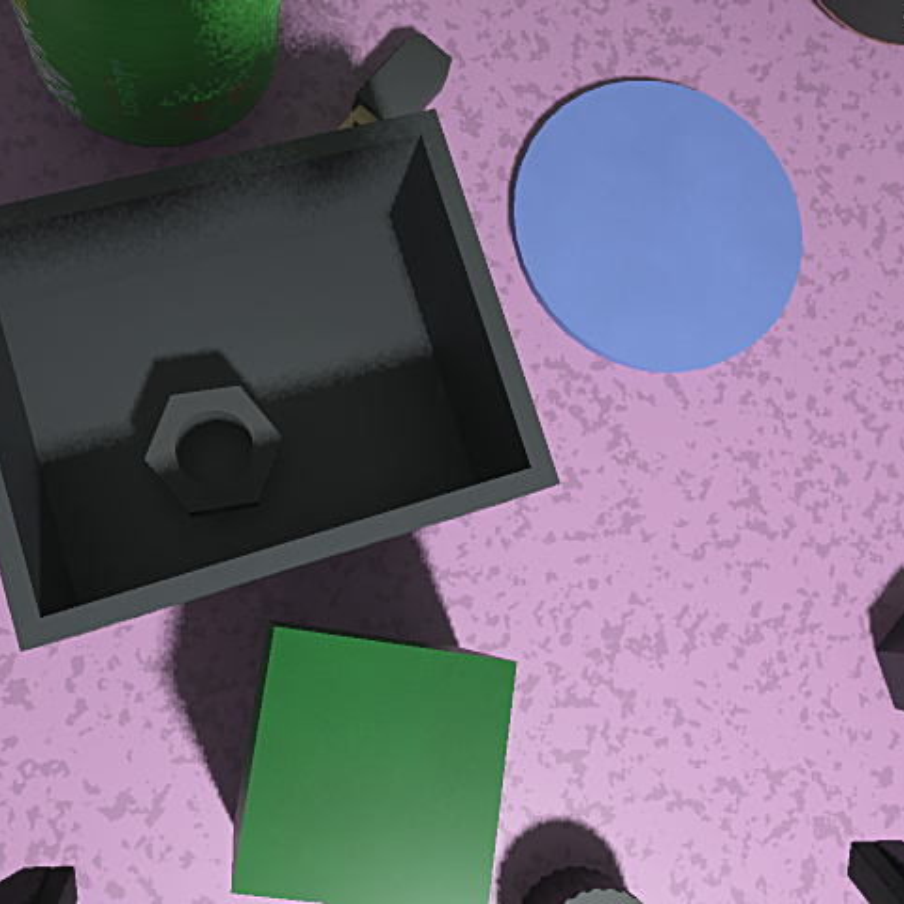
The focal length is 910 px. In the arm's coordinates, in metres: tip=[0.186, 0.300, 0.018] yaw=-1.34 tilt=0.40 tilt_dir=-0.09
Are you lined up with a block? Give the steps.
Block: at (371, 771)
Where the gripper would land: (346, 721)
Offset right in the picture ≈ 0.006 m
Offset up in the picture ≈ -0.012 m
Picture right, in the arm's axes = (cos(yaw), sin(yaw)) = (cos(-1.34), sin(-1.34)) = (0.229, -0.973)
Picture up, in the arm's axes = (-sin(yaw), cos(yaw)) = (0.973, 0.229)
Move = offset right × picture right + offset up × picture up = 0.006 × (0.229, -0.973) + (-0.012) × (0.973, 0.229) = (-0.010, -0.009) m
Goal = tip + move = (0.186, 0.300) + (-0.010, -0.009) = (0.176, 0.291) m
Distance to move = √((-0.010)² + (-0.009)²) = 0.013 m
Lined up (within 0.02 m)? 0.013 < 0.02, so yes
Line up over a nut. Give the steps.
Nut: at (196, 415)
Where the gripper would land: (346, 721)
Offset right in the picture ≈ -0.034 m
Offset up in the picture ≈ 0.077 m
Picture right, in the arm's axes = (cos(yaw), sin(yaw)) = (cos(-1.34), sin(-1.34)) = (0.229, -0.973)
Picture up, in the arm's axes = (-sin(yaw), cos(yaw)) = (0.973, 0.229)
Move = offset right × picture right + offset up × picture up = -0.034 × (0.229, -0.973) + 0.077 × (0.973, 0.229) = (0.067, 0.051) m
Goal = tip + move = (0.186, 0.300) + (0.067, 0.051) = (0.253, 0.351) m
Distance to move = √(0.067² + 0.051²) = 0.084 m
Already lined up (within 0.02 m)? 0.084 ≥ 0.02, so no
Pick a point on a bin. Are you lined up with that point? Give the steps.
Bin: at (213, 298)
Where the gripper would land: (346, 721)
Offset right in the picture ≈ -0.030 m
Offset up in the picture ≈ 0.115 m
Picture right, in the arm's axes = (cos(yaw), sin(yaw)) = (cos(-1.34), sin(-1.34)) = (0.229, -0.973)
Picture up, in the arm's axes = (-sin(yaw), cos(yaw)) = (0.973, 0.229)
Move = offset right × picture right + offset up × picture up = -0.030 × (0.229, -0.973) + 0.115 × (0.973, 0.229) = (0.105, 0.056) m
Goal = tip + move = (0.186, 0.300) + (0.105, 0.056) = (0.291, 0.356) m
Distance to move = √(0.105² + 0.056²) = 0.119 m
Lined up (within 0.02 m)? 0.119 ≥ 0.02, so no
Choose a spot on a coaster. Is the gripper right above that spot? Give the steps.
Coaster: at (656, 226)
Where the gripper would land: (346, 721)
Offset right in the picture ≈ 0.109 m
Offset up in the picture ≈ 0.141 m
Picture right, in the arm's axes = (cos(yaw), sin(yaw)) = (cos(-1.34), sin(-1.34)) = (0.229, -0.973)
Picture up, in the arm's axes = (-sin(yaw), cos(yaw)) = (0.973, 0.229)
Move = offset right × picture right + offset up × picture up = 0.109 × (0.229, -0.973) + 0.141 × (0.973, 0.229) = (0.162, -0.074) m
Goal = tip + move = (0.186, 0.300) + (0.162, -0.074) = (0.348, 0.226) m
Distance to move = √(0.162² + (-0.074)²) = 0.178 m
Lined up (within 0.02 m)? 0.178 ≥ 0.02, so no
